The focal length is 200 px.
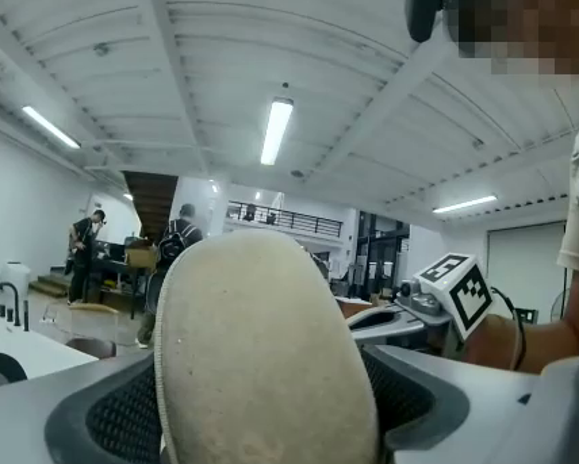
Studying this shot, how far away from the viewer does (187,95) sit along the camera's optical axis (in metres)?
1.85

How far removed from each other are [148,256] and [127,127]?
216.8 cm

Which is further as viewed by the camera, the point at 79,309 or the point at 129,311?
the point at 129,311

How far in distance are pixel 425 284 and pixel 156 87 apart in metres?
2.80

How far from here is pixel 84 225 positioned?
2.36 metres

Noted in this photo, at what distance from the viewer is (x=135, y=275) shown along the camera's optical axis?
2.73 metres

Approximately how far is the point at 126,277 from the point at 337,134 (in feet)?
13.54

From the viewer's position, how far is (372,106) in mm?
1843

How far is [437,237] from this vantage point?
470.4 centimetres

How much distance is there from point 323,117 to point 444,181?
7.755 feet

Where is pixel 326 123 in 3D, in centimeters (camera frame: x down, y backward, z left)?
(-128.7, -230.6, -45.7)

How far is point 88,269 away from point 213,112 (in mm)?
3231

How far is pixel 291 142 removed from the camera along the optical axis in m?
2.79

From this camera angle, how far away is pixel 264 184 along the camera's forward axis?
369.4cm

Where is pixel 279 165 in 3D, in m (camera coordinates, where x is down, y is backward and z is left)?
(-1.159, -3.493, 0.164)

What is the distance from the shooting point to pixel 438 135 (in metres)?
2.07

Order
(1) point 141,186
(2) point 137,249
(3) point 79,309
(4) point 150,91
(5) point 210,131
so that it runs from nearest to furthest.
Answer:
(3) point 79,309 < (4) point 150,91 < (5) point 210,131 < (2) point 137,249 < (1) point 141,186

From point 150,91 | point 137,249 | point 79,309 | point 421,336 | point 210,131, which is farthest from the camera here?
point 137,249

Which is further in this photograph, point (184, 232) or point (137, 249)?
point (137, 249)

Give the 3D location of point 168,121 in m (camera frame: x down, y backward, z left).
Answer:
(-1.586, -2.381, 1.634)

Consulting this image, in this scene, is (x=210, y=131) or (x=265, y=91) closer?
(x=265, y=91)

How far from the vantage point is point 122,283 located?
2.88m

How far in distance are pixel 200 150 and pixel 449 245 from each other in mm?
5635
